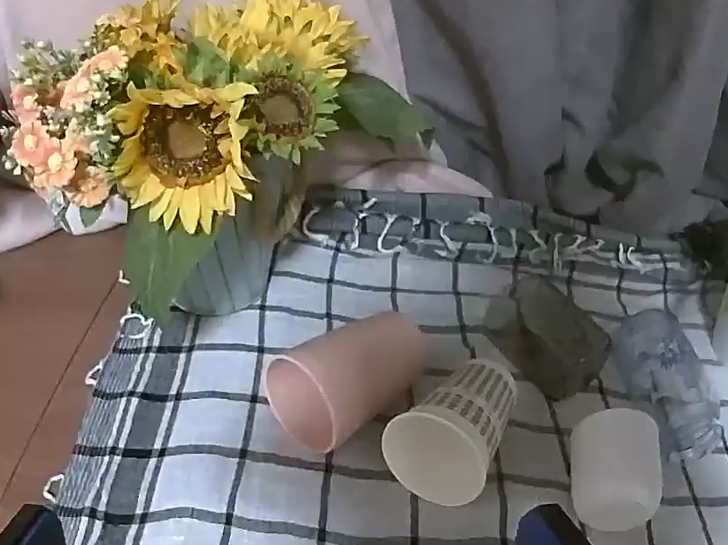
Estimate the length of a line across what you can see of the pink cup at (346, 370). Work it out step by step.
Real size ≈ 12.0 cm
Edges: (279, 423), (409, 321)
Size in pixels = √((409 - 279)² + (423 - 321)²) = 165 px
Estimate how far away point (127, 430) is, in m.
0.40
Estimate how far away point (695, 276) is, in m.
0.49
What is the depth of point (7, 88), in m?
0.52
